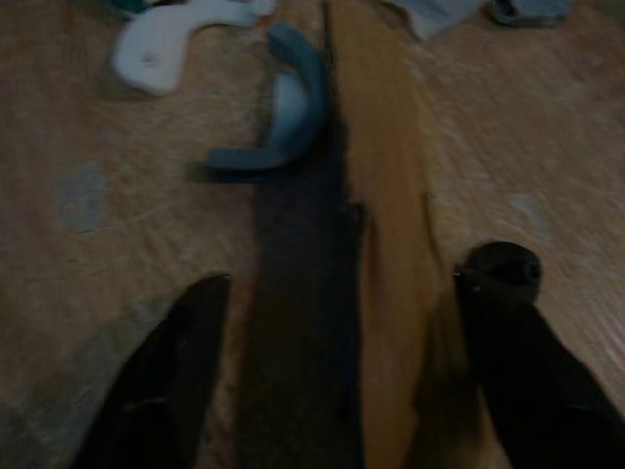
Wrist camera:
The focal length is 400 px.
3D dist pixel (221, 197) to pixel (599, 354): 0.121 m
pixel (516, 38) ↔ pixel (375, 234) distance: 0.136 m
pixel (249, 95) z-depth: 0.147 m
